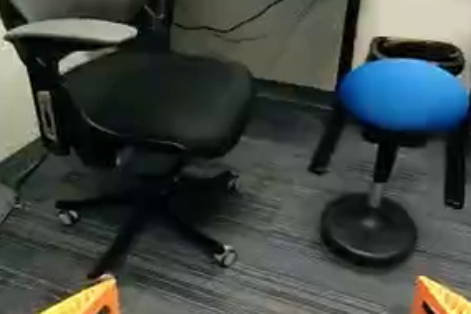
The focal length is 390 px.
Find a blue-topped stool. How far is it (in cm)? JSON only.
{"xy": [403, 100], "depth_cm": 91.7}
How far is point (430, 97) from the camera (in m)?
0.922
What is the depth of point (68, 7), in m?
0.898
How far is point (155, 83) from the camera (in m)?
1.051
